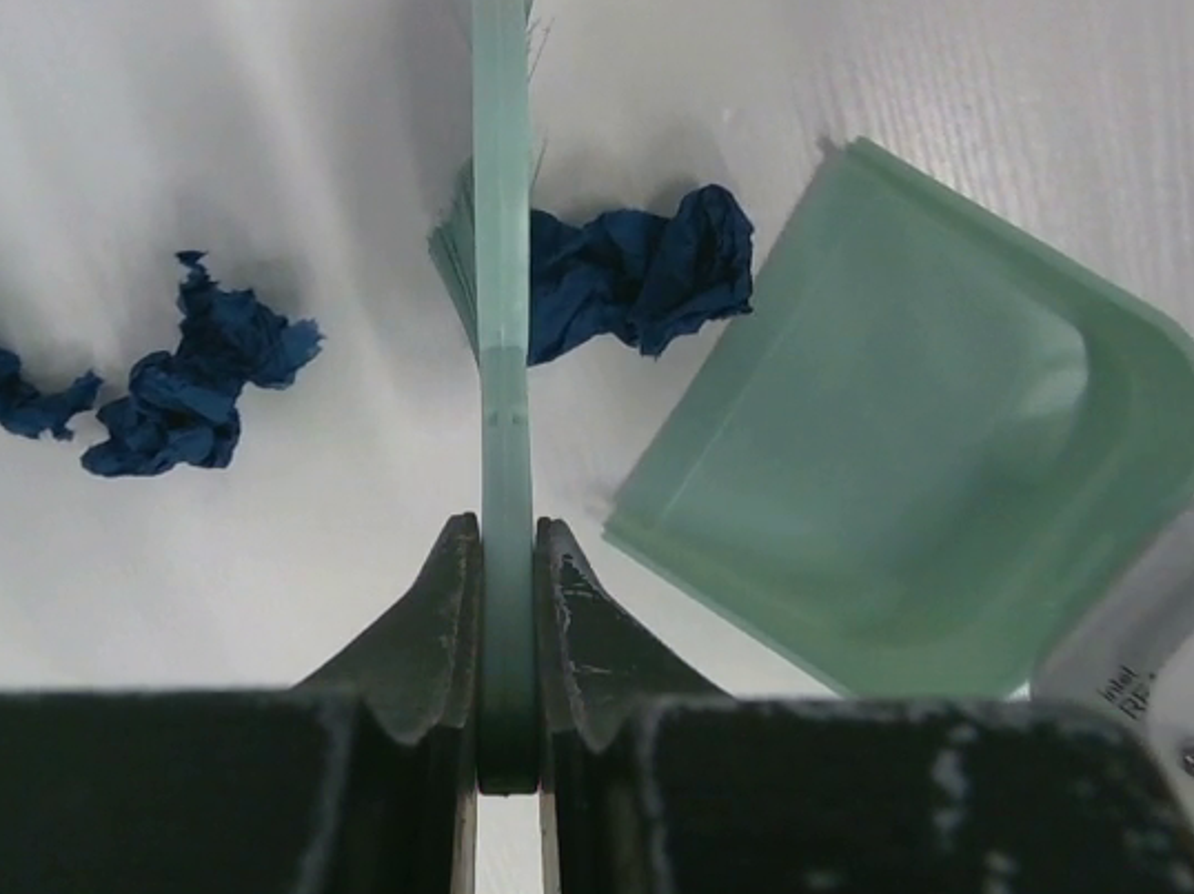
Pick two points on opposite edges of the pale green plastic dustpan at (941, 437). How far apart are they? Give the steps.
Real span ≈ 15.5 cm
Opposite edges: (800, 664), (1057, 252)
Apparent span = √((1057 − 800)² + (664 − 252)²) = 486 px
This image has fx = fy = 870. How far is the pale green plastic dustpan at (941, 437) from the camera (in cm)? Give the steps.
Depth = focal length × real span / apparent span = 870 × 15.5 / 486 = 27.7 cm
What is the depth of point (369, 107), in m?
0.254
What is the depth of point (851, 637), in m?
0.297
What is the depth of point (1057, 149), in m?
0.248
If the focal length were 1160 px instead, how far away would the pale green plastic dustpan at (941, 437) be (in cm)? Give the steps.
Depth = focal length × real span / apparent span = 1160 × 15.5 / 486 = 37.0 cm
